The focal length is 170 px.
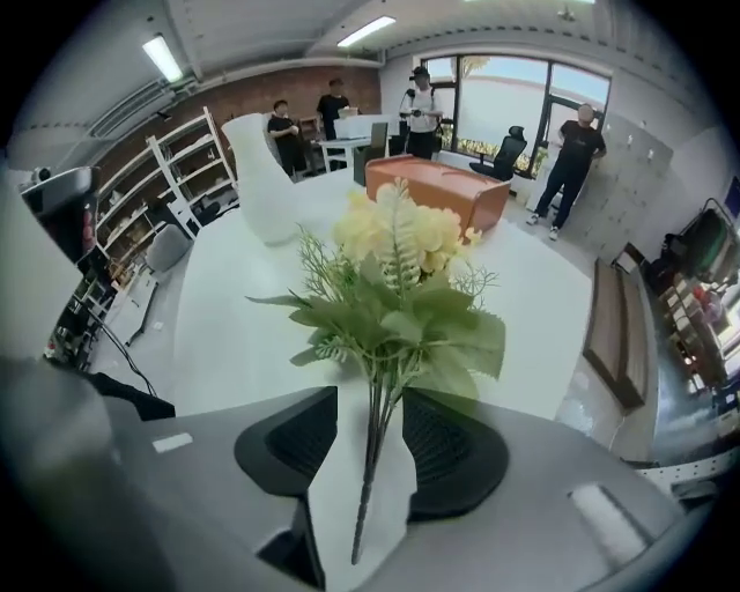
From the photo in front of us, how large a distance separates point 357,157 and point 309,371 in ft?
1.620

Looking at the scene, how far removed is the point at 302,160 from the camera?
2628 mm

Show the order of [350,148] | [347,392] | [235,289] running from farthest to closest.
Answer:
[350,148] → [235,289] → [347,392]

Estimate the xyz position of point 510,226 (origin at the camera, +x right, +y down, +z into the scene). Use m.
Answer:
(0.281, -0.150, 0.275)

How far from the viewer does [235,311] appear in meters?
0.194

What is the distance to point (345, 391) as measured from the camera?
0.132 metres

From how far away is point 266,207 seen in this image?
214 millimetres

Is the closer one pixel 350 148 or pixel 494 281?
pixel 494 281

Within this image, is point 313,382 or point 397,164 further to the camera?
point 397,164

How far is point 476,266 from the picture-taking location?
21.0 centimetres

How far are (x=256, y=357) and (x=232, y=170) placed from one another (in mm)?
4005

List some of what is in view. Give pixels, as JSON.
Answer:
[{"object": "thin stems", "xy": [370, 464]}]

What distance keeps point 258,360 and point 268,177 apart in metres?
0.240

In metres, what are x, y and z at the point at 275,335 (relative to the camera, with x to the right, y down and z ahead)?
(-0.098, 0.036, 0.169)

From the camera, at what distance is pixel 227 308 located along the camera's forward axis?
0.200 metres

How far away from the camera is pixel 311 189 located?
457 mm

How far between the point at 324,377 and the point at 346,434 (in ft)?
0.162

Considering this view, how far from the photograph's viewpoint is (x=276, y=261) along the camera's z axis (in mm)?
244
